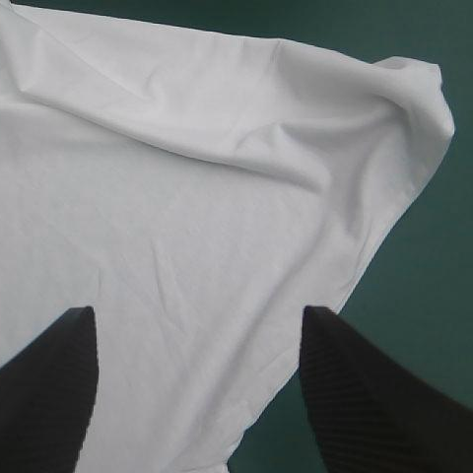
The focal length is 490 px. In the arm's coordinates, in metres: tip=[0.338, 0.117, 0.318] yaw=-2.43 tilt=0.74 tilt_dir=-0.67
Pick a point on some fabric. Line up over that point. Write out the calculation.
Fabric: at (193, 184)
Where the gripper would land: (244, 378)
Offset right in the image ≈ -0.036 m
Offset up in the image ≈ 0.145 m
Image right, in the arm's axes = (cos(yaw), sin(yaw)) = (cos(-2.43), sin(-2.43)) = (-0.757, -0.653)
Image up, in the arm's axes = (-sin(yaw), cos(yaw)) = (0.653, -0.757)
Move = offset right * image right + offset up * image up = -0.036 * (-0.757, -0.653) + 0.145 * (0.653, -0.757) = (0.122, -0.086) m
Goal = tip + move = (0.338, 0.117) + (0.122, -0.086) = (0.460, 0.031) m
Length of the move = sqrt(0.122^2 + (-0.086)^2) = 0.149 m
Lined up already (within 0.02 m)? 0.149 >= 0.02, so no
